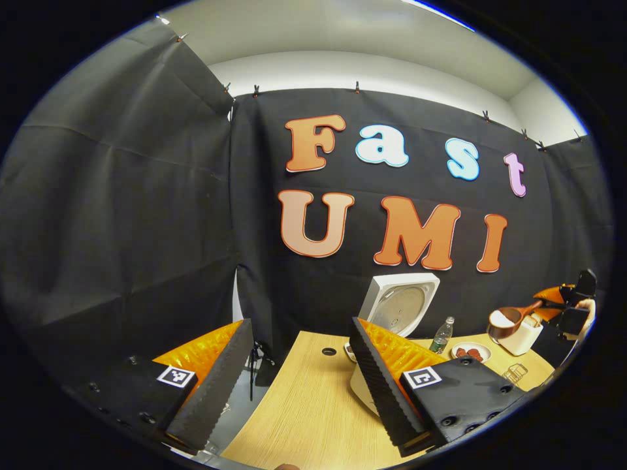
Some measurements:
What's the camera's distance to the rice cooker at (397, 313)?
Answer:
It's 48.7 centimetres away.
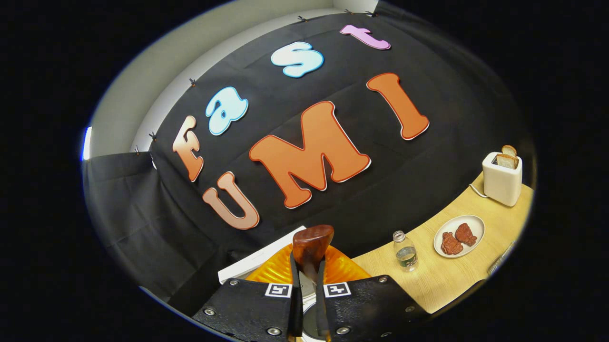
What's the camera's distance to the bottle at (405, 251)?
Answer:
It's 28.9 centimetres away.
